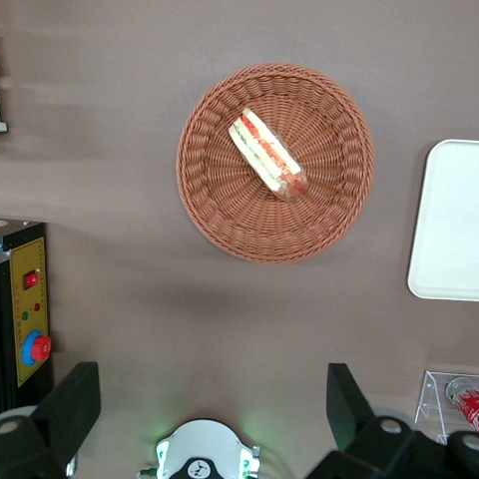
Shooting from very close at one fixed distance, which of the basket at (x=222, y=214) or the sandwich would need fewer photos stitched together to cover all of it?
The sandwich
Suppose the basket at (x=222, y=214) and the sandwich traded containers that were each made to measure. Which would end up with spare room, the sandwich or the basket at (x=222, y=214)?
The sandwich
